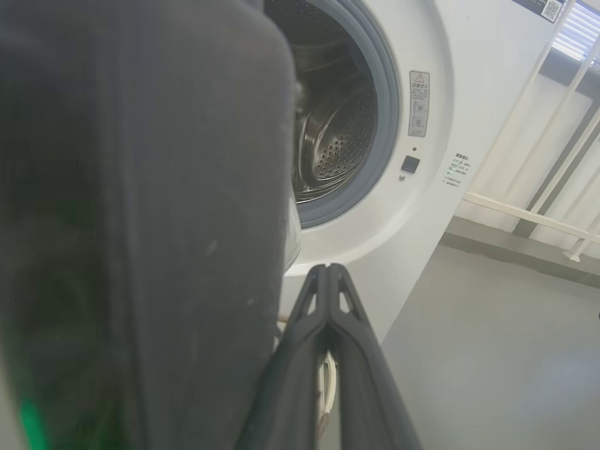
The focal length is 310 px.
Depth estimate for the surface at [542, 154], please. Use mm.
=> 1157mm
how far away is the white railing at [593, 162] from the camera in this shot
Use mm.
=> 1115mm
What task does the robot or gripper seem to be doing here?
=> It seems to be doing laundry at a washing machine, though the exact step isn't clear.
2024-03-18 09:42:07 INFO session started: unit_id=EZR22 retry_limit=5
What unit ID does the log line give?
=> The unit ID in the log line is EZR22.
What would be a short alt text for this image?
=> Gripper beside an open front-loading washing machine
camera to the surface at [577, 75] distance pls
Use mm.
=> 1000mm
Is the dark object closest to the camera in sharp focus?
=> No, the dark object up close looks blurry.
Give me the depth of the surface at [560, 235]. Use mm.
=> 1305mm
